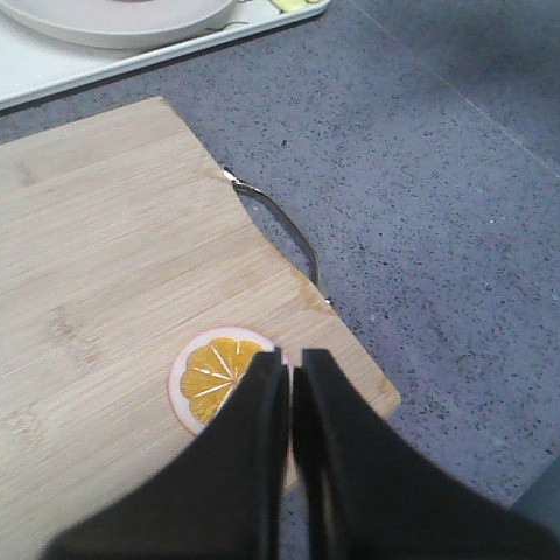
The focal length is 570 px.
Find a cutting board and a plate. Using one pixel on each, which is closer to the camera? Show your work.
Cutting board: at (89, 244), depth ≈ 29.8 cm
Plate: at (50, 20), depth ≈ 40.8 cm
Comparison: 29.8 < 40.8
Answer: cutting board
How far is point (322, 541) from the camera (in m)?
0.081
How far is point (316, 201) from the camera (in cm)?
36.1
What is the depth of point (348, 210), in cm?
36.0
